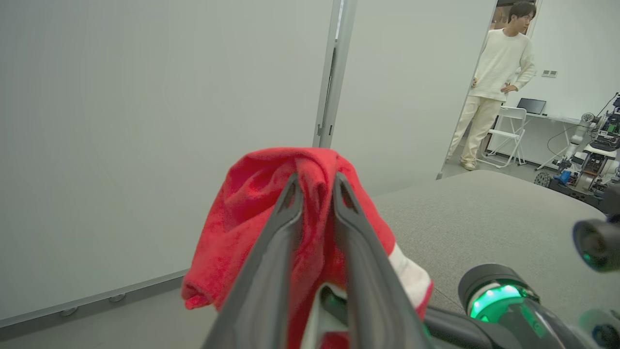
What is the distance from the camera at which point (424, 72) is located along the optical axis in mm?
995

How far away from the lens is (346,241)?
72 mm

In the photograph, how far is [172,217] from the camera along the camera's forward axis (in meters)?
0.58

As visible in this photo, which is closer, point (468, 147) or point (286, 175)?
point (286, 175)

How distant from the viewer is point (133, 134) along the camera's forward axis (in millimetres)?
476

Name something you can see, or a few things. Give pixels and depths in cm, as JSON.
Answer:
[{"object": "clothing", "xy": [232, 218], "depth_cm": 11.5}, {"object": "person", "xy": [493, 82], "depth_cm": 232.5}, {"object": "seat", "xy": [484, 218], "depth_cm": 58.0}]

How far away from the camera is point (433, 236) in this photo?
48.9 cm

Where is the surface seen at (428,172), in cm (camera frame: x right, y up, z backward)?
(66.4, -3.7, -133.3)

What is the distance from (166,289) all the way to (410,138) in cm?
110.1

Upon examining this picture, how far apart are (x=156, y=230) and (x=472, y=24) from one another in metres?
1.51

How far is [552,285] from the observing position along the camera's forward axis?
0.38 metres

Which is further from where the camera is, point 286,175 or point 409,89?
point 409,89

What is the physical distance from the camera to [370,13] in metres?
0.72

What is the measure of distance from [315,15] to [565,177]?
2510 millimetres

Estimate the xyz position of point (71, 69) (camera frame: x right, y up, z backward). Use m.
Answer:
(-0.412, 0.166, -0.383)

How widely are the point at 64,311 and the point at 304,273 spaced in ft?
2.70

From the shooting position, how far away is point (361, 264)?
6.2 cm

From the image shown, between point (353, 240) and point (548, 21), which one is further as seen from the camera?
point (548, 21)
